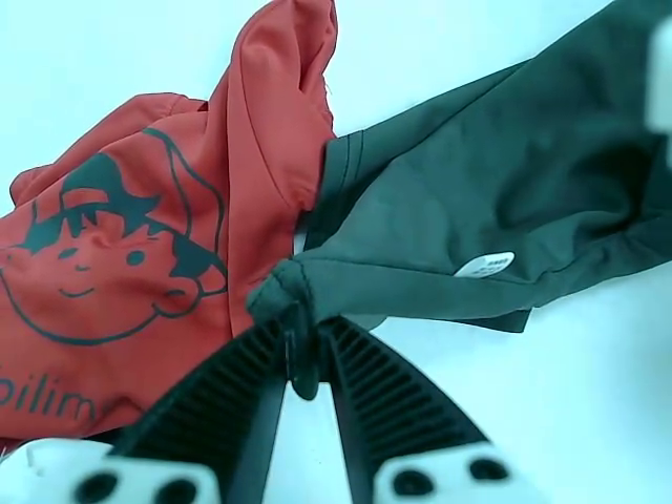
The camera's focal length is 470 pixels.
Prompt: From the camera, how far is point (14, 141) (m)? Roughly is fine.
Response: 0.32 meters

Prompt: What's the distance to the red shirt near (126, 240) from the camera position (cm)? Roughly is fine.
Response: 26 centimeters

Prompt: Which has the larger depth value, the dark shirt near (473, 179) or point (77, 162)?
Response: point (77, 162)

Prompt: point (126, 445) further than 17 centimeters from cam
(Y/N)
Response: N

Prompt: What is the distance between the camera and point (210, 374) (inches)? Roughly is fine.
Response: 4 inches

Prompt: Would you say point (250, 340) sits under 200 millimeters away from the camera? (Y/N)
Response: Y

